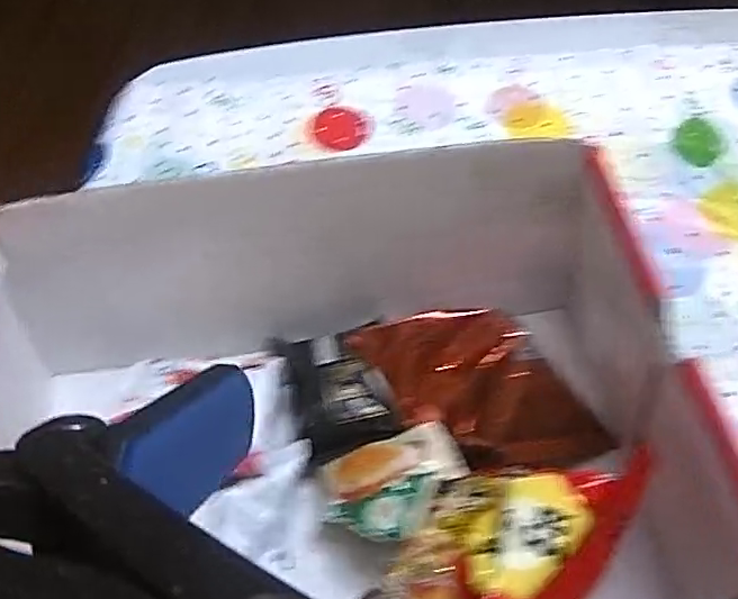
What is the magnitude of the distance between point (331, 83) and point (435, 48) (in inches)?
3.32

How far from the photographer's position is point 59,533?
85mm

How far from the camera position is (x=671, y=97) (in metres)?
0.537

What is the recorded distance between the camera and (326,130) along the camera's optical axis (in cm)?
53.5

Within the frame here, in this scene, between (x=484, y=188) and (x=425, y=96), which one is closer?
(x=484, y=188)

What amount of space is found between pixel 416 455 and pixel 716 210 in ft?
0.828

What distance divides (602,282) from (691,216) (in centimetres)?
14.3

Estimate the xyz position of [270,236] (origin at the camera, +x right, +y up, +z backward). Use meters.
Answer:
(-0.043, 0.027, -0.366)

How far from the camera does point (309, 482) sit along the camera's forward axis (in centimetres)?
36.5

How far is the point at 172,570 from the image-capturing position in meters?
0.071

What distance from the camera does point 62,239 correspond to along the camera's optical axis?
0.352 m

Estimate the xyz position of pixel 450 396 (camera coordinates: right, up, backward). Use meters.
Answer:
(0.033, -0.040, -0.345)

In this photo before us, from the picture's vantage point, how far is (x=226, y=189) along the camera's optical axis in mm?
347

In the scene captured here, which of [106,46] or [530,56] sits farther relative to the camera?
[106,46]

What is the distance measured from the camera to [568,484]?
28.3 cm

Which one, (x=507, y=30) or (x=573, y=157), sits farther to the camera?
(x=507, y=30)

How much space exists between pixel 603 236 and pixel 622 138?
0.649 feet
